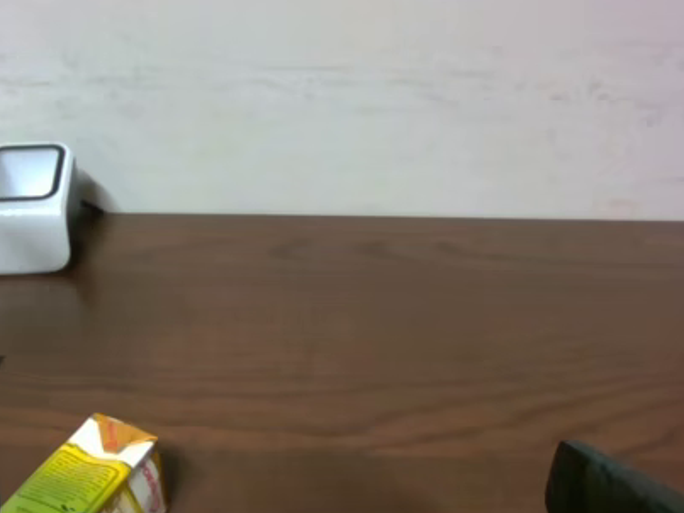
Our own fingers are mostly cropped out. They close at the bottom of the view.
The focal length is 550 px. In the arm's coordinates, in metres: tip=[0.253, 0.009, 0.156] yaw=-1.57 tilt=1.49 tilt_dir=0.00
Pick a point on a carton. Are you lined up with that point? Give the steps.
Carton: pixel (84, 512)
Going straight down, the gripper lands: below the picture
Offset right in the picture ≈ -0.072 m
Offset up in the picture ≈ 0.079 m
Picture right, in the arm's axes = (cos(yaw), sin(yaw)) = (cos(-1.57), sin(-1.57)) = (0.001, -1.000)
Picture up, in the arm's axes = (-sin(yaw), cos(yaw)) = (1.000, 0.001)
Move = offset right × picture right + offset up × picture up = -0.072 × (0.001, -1.000) + 0.079 × (1.000, 0.001) = (0.079, 0.072) m
New position = tip + move = (0.253, 0.009) + (0.079, 0.072) = (0.332, 0.081) m
Length of the move = √(0.079² + 0.072²) = 0.107 m
Lined up (within 0.02 m)? 0.107 ≥ 0.02, so no
